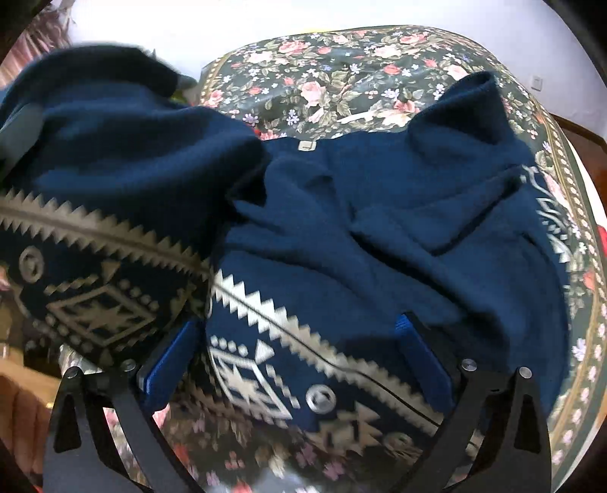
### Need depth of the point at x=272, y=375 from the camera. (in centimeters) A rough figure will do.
Approximately 9 cm.

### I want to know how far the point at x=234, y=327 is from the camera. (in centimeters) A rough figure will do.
Depth: 10 cm.

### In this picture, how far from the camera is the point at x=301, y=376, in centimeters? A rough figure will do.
Its depth is about 9 cm.

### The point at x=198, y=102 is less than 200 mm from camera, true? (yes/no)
No.

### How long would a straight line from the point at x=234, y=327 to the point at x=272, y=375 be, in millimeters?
Somewhere around 28 mm.

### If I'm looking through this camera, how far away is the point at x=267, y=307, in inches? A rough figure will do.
That's 4 in.

